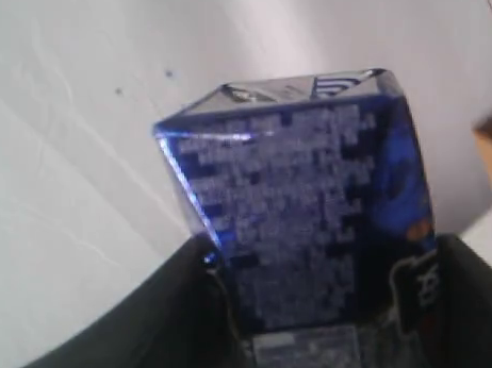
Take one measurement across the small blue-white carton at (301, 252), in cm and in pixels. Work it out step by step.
Physical span ≈ 4.1 cm
Opposite edges: (208, 272), (432, 225)
Span in the image = √((432 − 208)² + (272 − 225)²) = 229 px
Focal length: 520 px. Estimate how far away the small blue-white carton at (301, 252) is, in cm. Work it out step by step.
Depth = focal length × physical span ÷ span in the image = 520 × 4.1 ÷ 229 = 9.3 cm
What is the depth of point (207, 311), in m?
0.103
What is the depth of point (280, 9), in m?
0.603
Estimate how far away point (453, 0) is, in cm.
62.9
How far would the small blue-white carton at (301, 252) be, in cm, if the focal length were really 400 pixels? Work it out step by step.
Depth = focal length × physical span ÷ span in the image = 400 × 4.1 ÷ 229 = 7.2 cm
